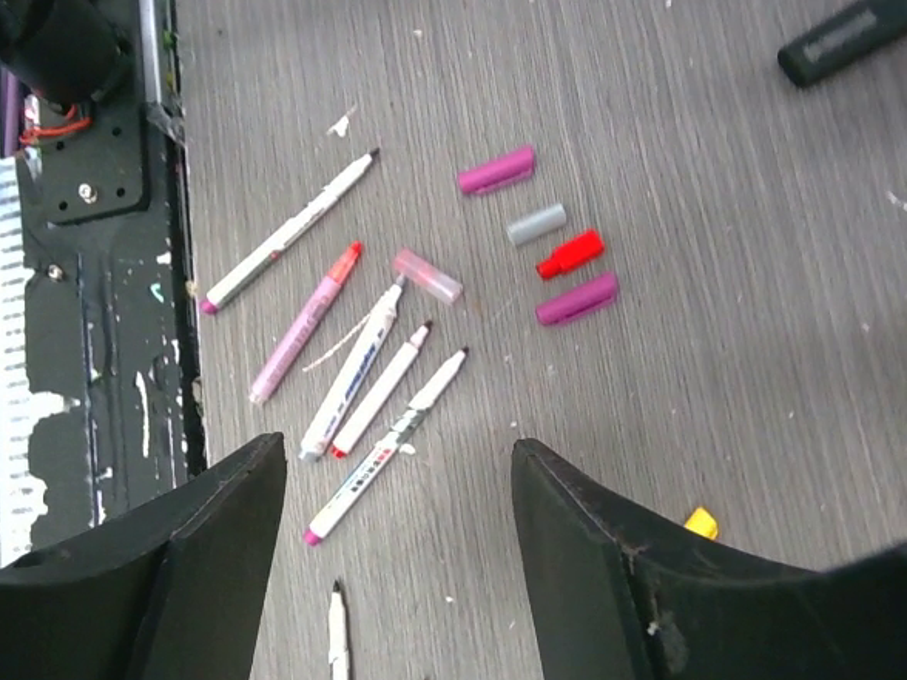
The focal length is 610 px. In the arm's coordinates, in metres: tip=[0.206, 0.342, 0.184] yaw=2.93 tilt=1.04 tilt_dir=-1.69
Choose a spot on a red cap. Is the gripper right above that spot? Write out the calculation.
Red cap: pixel (583, 247)
Going straight down, the gripper lands at: (452, 464)
Offset right in the picture ≈ 0.069 m
Offset up in the picture ≈ 0.107 m
Picture right, in the arm's axes = (cos(yaw), sin(yaw)) = (cos(2.93), sin(2.93)) = (-0.978, 0.210)
Picture up, in the arm's axes = (-sin(yaw), cos(yaw)) = (-0.210, -0.978)
Move = offset right * picture right + offset up * picture up = 0.069 * (-0.978, 0.210) + 0.107 * (-0.210, -0.978) = (-0.090, -0.090) m
Target = tip + move = (0.206, 0.342) + (-0.090, -0.090) = (0.116, 0.252) m
Length of the move = sqrt((-0.090)^2 + (-0.090)^2) = 0.127 m
Lined up (within 0.02 m)? 0.127 >= 0.02, so no
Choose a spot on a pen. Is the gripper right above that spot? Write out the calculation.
Pen: pixel (267, 253)
Going straight down, the gripper lands at: (452, 464)
Offset right in the picture ≈ -0.103 m
Offset up in the picture ≈ 0.120 m
Picture right, in the arm's axes = (cos(yaw), sin(yaw)) = (cos(2.93), sin(2.93)) = (-0.978, 0.210)
Picture up, in the arm's axes = (-sin(yaw), cos(yaw)) = (-0.210, -0.978)
Move = offset right * picture right + offset up * picture up = -0.103 * (-0.978, 0.210) + 0.120 * (-0.210, -0.978) = (0.076, -0.139) m
Target = tip + move = (0.206, 0.342) + (0.076, -0.139) = (0.282, 0.203) m
Length of the move = sqrt(0.076^2 + (-0.139)^2) = 0.158 m
Lined up (within 0.02 m)? 0.158 >= 0.02, so no
